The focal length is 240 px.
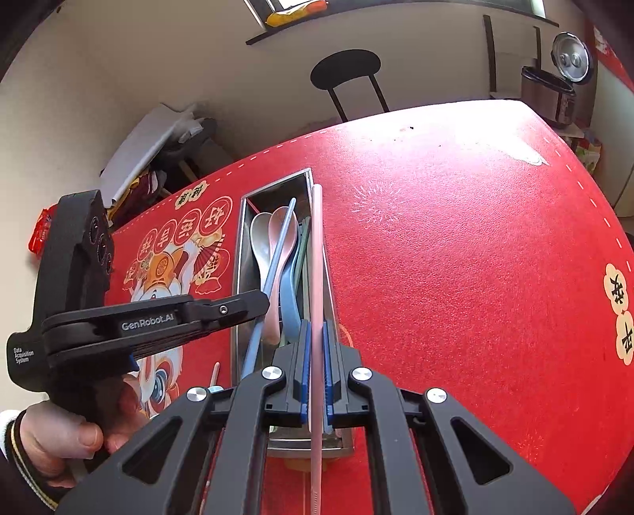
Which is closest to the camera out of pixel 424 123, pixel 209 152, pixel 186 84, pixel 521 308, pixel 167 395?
pixel 521 308

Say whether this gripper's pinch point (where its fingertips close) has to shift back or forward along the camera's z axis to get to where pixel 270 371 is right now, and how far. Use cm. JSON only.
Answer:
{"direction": "back", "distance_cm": 4.9}

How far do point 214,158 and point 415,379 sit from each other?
1.273 meters

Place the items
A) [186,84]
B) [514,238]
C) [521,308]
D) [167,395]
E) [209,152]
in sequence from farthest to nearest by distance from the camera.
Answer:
[209,152] > [186,84] > [167,395] > [514,238] > [521,308]

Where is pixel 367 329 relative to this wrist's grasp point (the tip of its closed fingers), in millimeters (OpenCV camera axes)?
(45, 21, 75)

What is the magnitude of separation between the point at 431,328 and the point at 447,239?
0.090m

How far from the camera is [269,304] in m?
0.171

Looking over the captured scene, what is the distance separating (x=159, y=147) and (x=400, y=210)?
98.2 centimetres

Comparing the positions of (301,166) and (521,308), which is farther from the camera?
(301,166)

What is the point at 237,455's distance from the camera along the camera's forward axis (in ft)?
0.146

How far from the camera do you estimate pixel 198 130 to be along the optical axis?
804mm

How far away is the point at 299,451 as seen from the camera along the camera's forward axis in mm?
135

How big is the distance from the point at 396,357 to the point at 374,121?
1.171 feet

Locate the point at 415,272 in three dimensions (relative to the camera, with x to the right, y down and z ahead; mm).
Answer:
(92, 8, 211)

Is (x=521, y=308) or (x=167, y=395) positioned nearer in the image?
(x=521, y=308)

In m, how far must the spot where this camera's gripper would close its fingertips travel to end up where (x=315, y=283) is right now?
0.027

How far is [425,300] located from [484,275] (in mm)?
62

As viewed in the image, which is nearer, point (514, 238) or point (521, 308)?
point (521, 308)

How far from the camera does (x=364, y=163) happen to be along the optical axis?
305 millimetres

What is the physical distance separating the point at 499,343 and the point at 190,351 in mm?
332

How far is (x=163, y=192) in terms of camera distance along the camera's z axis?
2.690 feet

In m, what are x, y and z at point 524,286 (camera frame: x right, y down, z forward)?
(0.190, 0.020, 0.160)

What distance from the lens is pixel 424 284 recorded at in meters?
0.203

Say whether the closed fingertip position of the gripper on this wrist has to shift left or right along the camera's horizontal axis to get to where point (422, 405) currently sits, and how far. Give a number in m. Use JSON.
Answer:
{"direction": "right", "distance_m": 0.035}

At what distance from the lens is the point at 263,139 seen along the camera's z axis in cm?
110.3

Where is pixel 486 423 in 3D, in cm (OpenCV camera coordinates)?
(13.4, 12.5, 12.4)

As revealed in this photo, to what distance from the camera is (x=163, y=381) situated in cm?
25.8
